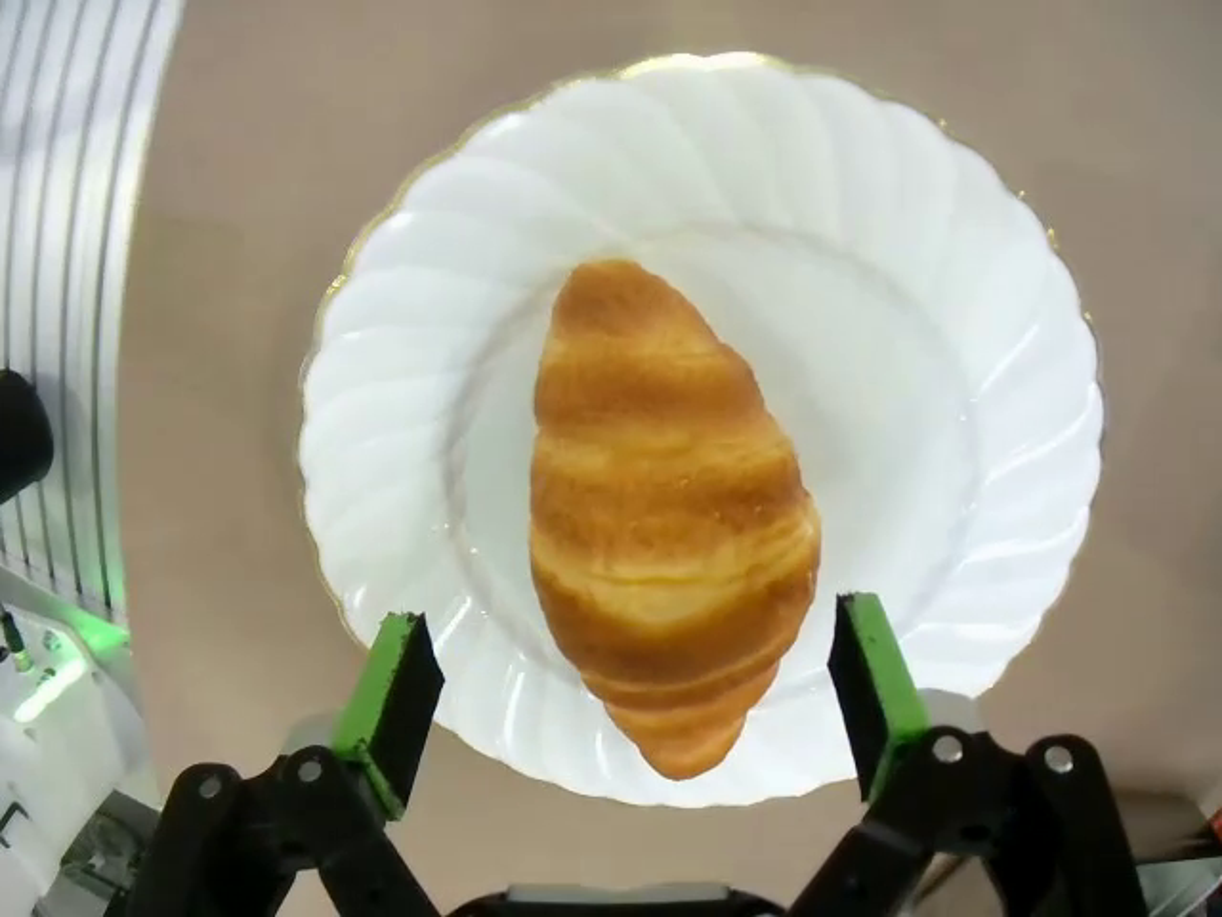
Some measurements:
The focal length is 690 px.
Looking at the bread, how wide is it in cm?
6.6 centimeters
Where along the depth axis is the bread, counting from the camera in cm?
13.7 centimeters
